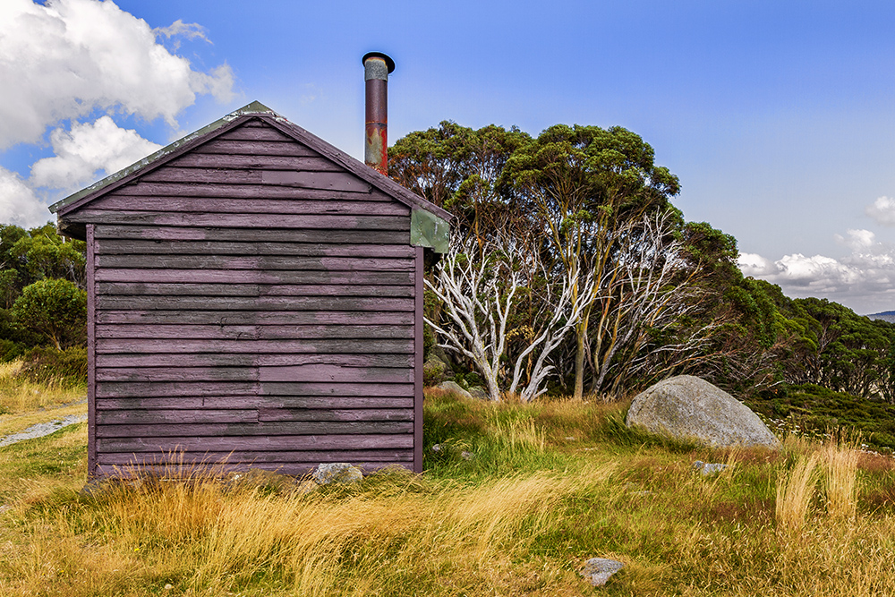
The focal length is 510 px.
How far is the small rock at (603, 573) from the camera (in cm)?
418.0
